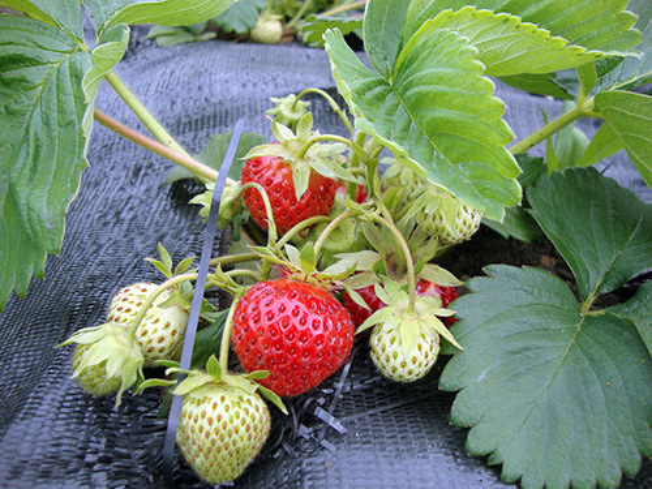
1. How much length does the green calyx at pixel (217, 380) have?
3.7 cm
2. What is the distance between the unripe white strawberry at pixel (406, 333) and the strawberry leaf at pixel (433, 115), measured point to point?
6.3 cm
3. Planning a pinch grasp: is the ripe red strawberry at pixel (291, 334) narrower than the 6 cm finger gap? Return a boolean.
True
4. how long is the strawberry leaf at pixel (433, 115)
6.9 cm
